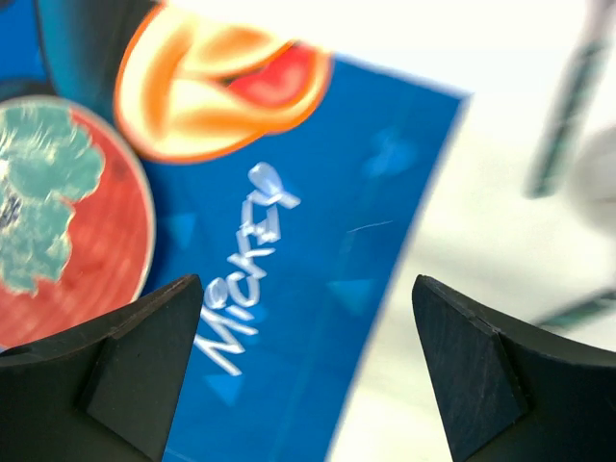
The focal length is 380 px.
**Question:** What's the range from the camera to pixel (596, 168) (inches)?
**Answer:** 11.2 inches.

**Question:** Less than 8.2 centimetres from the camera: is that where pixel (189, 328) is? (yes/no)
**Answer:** no

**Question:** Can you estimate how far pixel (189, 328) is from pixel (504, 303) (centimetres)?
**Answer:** 25.5 centimetres or so.

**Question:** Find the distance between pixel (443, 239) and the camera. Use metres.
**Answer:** Roughly 0.299 metres from the viewpoint.

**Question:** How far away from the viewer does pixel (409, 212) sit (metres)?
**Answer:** Roughly 0.300 metres from the viewpoint.

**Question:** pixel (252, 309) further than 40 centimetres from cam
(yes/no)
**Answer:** no

